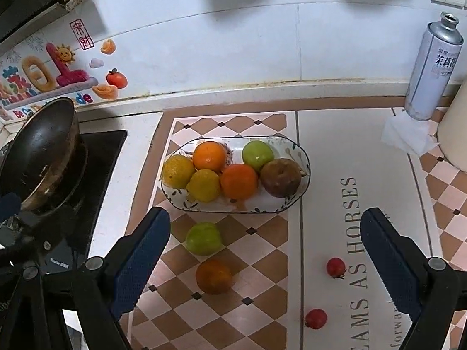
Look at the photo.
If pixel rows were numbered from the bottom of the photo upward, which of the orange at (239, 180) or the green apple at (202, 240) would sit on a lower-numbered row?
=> the green apple
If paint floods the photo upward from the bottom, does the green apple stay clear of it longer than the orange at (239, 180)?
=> no
